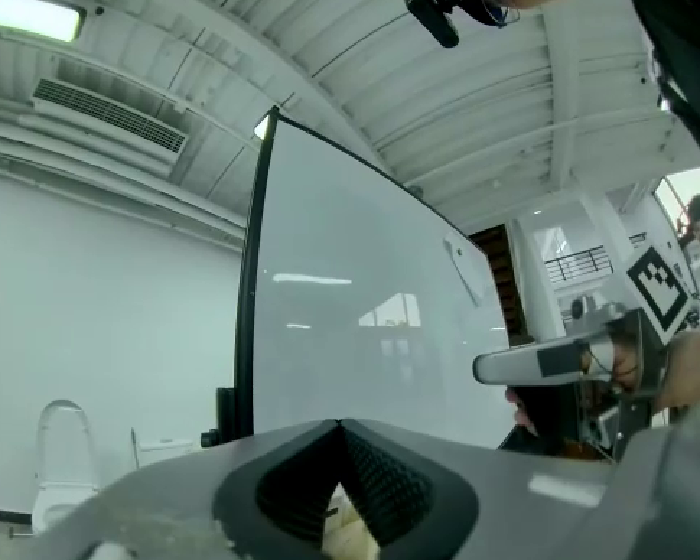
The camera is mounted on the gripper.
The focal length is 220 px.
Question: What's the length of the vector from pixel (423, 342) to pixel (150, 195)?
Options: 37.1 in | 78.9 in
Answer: 78.9 in

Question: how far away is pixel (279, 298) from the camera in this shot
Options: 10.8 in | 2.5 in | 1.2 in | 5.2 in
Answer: 10.8 in

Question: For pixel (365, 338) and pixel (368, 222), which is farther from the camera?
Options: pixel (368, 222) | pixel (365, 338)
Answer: pixel (368, 222)

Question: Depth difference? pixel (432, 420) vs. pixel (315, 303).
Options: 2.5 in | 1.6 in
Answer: 2.5 in

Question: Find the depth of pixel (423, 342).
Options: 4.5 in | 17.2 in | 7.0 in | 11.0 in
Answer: 17.2 in

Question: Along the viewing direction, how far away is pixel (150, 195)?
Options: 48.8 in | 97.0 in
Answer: 48.8 in

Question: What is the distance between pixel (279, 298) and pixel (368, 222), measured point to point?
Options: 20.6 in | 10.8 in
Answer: 10.8 in

